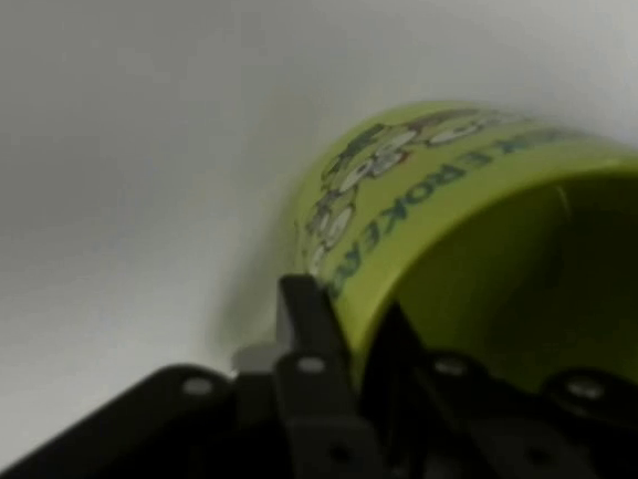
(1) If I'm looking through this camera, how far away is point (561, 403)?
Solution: The depth of point (561, 403) is 12.5 cm.
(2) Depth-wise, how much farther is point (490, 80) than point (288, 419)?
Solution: Along the optical axis, point (490, 80) lies beyond point (288, 419) by 12.1 cm.
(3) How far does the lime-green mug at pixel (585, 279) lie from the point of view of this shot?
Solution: In this image, the depth of the lime-green mug at pixel (585, 279) is roughly 23.5 cm.
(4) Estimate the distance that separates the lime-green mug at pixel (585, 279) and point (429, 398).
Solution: The straight-line distance between the lime-green mug at pixel (585, 279) and point (429, 398) is 12.5 cm.
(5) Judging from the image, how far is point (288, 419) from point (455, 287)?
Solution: The actual distance between point (288, 419) and point (455, 287) is close to 14.0 cm.
